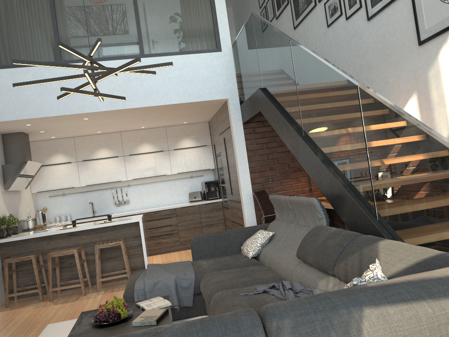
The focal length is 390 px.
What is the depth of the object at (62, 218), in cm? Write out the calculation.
Opposite edges: (54, 219), (70, 218)
Physical size: about 31.0 cm
Size in the image = sqrt((70 - 54)^2 + (219 - 218)^2) = 16 px
Distance from the camera = focal length * physical size / size in the image = 390 * 31.0 / 16 = 755.6 cm
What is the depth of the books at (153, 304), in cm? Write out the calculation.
Opposite edges: (138, 306), (168, 300)
Physical size: about 23.6 cm
Size in the image = sqrt((168 - 138)^2 + (306 - 300)^2) = 31 px
Distance from the camera = focal length * physical size / size in the image = 390 * 23.6 / 31 = 296.9 cm
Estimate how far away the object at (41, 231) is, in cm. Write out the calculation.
Opposite edges: (30, 232), (49, 229)
Physical size: about 27.0 cm
Size in the image = sqrt((49 - 30)^2 + (232 - 229)^2) = 19 px
Distance from the camera = focal length * physical size / size in the image = 390 * 27.0 / 19 = 554.2 cm
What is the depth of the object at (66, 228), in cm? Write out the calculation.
Opposite edges: (56, 229), (78, 227)
Physical size: about 30.0 cm
Size in the image = sqrt((78 - 56)^2 + (229 - 227)^2) = 22 px
Distance from the camera = focal length * physical size / size in the image = 390 * 30.0 / 22 = 531.8 cm
